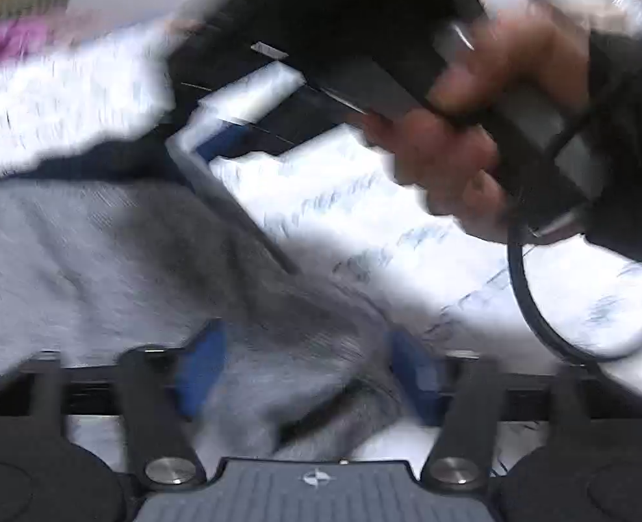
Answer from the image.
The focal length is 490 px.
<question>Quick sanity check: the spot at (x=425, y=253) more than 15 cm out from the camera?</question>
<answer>Yes</answer>
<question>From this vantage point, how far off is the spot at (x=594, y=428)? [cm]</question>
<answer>6.8 cm</answer>
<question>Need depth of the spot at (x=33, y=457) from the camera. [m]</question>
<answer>0.059 m</answer>
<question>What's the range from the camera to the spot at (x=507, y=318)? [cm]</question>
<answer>25.7 cm</answer>
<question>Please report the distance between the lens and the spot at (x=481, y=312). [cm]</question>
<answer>25.9 cm</answer>
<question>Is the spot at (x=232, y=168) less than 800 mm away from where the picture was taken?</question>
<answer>Yes</answer>
